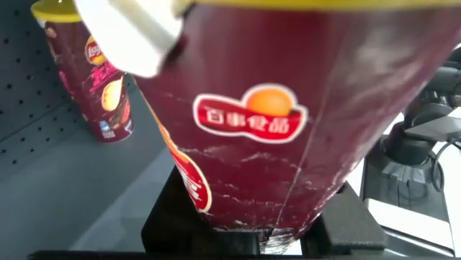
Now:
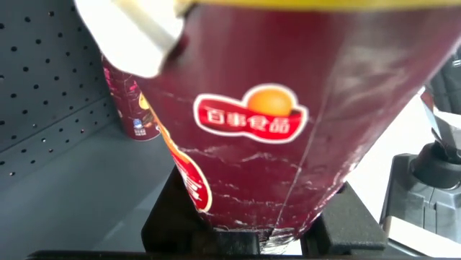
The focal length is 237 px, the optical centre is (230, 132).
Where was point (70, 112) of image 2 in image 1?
[31, 120]
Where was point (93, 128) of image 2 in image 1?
[59, 135]
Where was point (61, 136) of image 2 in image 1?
[24, 145]
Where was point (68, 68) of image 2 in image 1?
[20, 75]
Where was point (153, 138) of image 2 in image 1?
[123, 139]
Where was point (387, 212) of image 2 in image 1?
[365, 195]
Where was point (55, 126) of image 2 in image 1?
[15, 136]
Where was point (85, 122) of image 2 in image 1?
[49, 129]
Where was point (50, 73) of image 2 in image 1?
[2, 81]
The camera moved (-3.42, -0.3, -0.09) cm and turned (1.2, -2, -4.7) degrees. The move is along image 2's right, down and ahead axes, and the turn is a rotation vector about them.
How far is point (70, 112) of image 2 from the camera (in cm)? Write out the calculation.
Match in image 1: (31, 120)
Lens distortion: small
Without the rotation = (31, 120) rotated by (-1.2, 2, 4.7) degrees = (46, 110)
Disparity in x = 46 − 70 = -24 px
Pixels from centre = 46 − 230 = -184 px
Depth = (focal length × move right − pixels from centre × move ahead) ÷ disparity = (237 × (-3.42) − (-184) × (-0.09)) ÷ (-24) = (-810.54 − 16.56) ÷ (-24) = -827.1 ÷ (-24) = 34.5 cm
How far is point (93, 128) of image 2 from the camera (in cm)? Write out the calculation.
Match in image 1: (59, 135)
Lens distortion: small
Without the rotation = (59, 135) rotated by (-1.2, 2, 4.7) degrees = (71, 126)
Disparity in x = 71 − 93 = -22 px
Pixels from centre = 71 − 230 = -159 px
Depth = (focal length × move right − pixels from centre × move ahead) ÷ disparity = (237 × (-3.42) − (-159) × (-0.09)) ÷ (-22) = (-810.54 − 14.31) ÷ (-22) = -824.85 ÷ (-22) = 37.5 cm
